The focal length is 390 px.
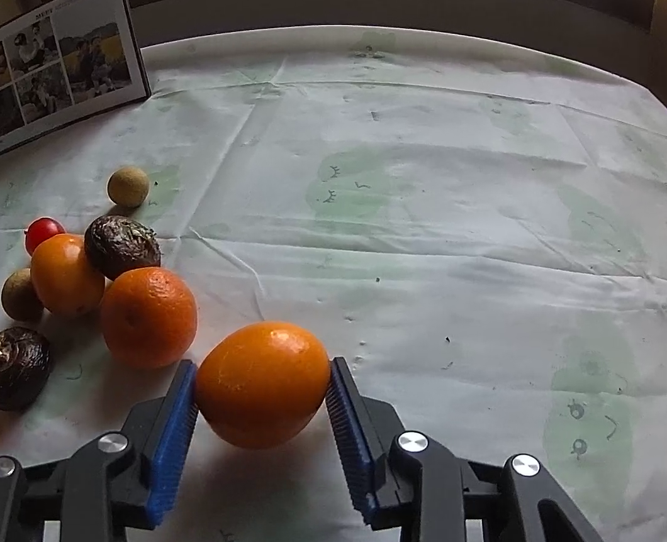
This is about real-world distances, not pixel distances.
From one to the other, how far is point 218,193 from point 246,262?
5.9 centimetres

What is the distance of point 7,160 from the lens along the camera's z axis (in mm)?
287

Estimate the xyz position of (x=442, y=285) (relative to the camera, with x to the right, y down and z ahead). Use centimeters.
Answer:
(4.7, 0.6, 16.4)

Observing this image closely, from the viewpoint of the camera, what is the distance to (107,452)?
2.45 inches

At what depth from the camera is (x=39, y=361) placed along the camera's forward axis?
5.03 inches

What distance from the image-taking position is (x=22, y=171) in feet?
0.858

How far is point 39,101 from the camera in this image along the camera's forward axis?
289 mm

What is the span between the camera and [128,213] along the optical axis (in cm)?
20.7

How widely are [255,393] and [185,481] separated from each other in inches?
2.07

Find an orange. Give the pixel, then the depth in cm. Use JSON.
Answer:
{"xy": [263, 384], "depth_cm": 9.7}

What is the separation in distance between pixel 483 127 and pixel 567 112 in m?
0.104

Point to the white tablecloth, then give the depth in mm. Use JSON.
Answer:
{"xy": [455, 233], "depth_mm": 184}

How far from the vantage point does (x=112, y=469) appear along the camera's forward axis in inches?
2.34

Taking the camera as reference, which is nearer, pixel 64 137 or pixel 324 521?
pixel 324 521

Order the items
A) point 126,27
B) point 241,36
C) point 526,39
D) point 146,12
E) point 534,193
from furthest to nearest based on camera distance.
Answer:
point 146,12, point 526,39, point 241,36, point 126,27, point 534,193

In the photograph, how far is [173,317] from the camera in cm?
12.7

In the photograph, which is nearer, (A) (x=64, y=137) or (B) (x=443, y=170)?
(B) (x=443, y=170)

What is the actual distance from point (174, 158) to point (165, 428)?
0.211 metres

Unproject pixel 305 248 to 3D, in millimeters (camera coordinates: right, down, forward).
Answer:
(-13, -10, 180)
